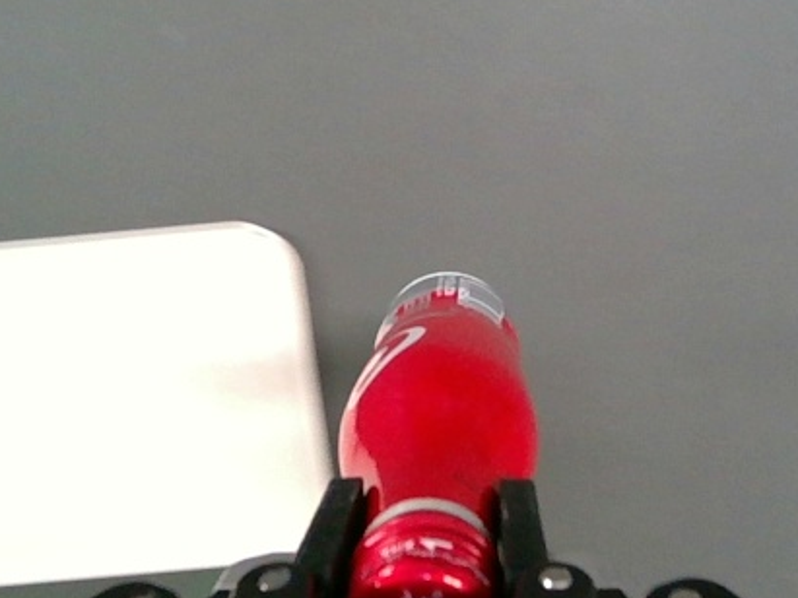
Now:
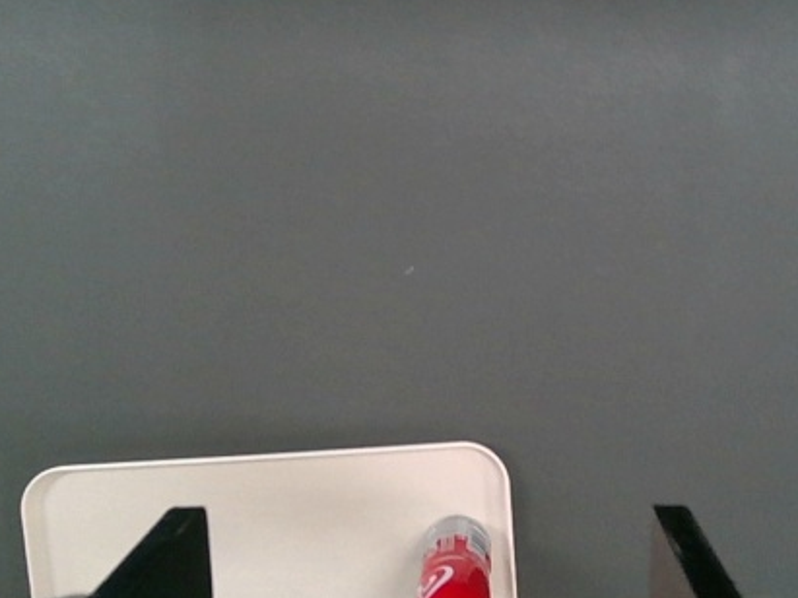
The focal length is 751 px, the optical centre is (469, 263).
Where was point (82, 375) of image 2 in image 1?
out of view
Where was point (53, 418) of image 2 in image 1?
out of view
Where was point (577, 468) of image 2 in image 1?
[380, 259]
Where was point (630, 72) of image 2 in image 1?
out of view
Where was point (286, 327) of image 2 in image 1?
[47, 108]
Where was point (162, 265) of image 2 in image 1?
out of view
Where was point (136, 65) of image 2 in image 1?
out of view
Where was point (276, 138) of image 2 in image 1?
out of view
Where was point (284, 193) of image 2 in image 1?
out of view
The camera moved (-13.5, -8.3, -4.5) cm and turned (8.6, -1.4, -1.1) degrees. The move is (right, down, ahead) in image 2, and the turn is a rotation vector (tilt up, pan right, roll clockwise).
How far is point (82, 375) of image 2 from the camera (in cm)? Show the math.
Same point in image 1: out of view, so can't triangulate
Depth by eye: about 57.3 cm
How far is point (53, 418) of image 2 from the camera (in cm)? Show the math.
Same point in image 1: out of view, so can't triangulate
Depth by eye: about 57.5 cm
